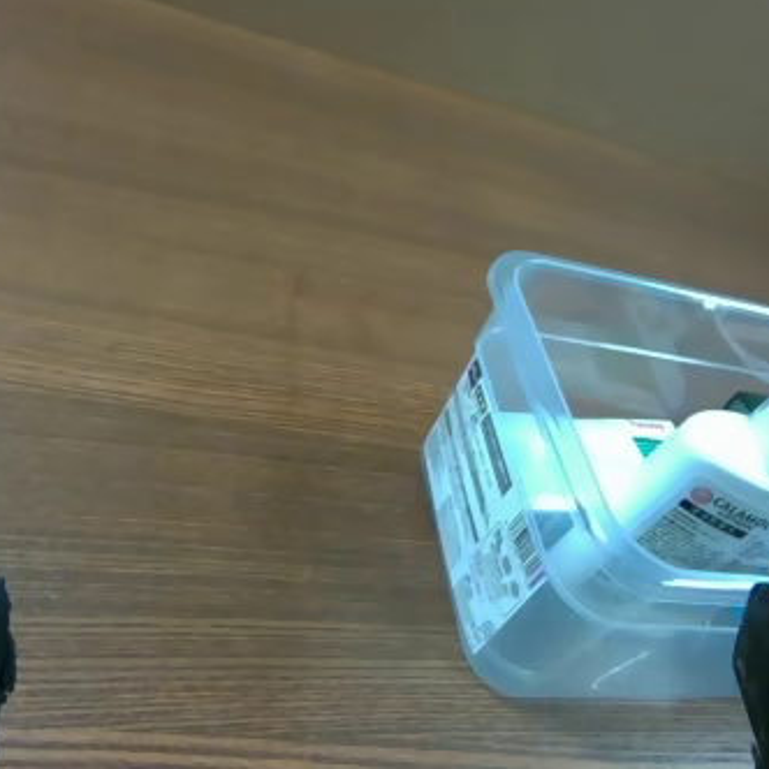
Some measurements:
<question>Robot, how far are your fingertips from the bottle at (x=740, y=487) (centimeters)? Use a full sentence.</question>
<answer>Measured at the fingertips, my distance to the bottle at (x=740, y=487) is 17cm.</answer>
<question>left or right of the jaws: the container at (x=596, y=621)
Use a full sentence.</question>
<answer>With the gripper as reference, the container at (x=596, y=621) sits to the right.</answer>
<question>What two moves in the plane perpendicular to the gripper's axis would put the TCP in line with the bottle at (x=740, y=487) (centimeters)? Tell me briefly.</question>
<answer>Move 11cm to the right and 6cm down.</answer>
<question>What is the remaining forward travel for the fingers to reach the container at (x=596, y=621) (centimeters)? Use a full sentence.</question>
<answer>Along the gripper's pointing direction, the container at (x=596, y=621) lies ahead of the fingertips by 9cm.</answer>
